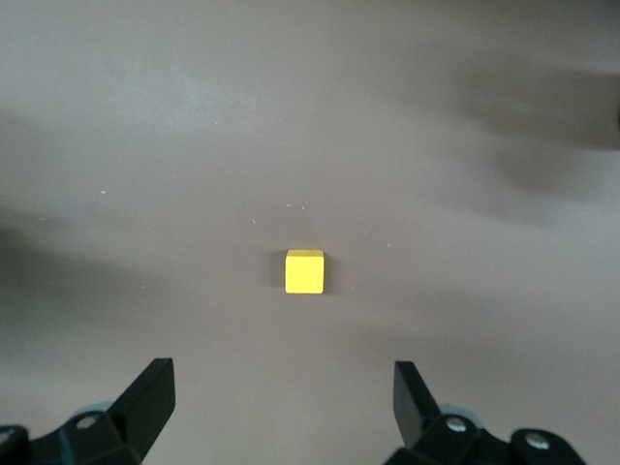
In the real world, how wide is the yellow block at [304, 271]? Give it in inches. roughly 2.1 in
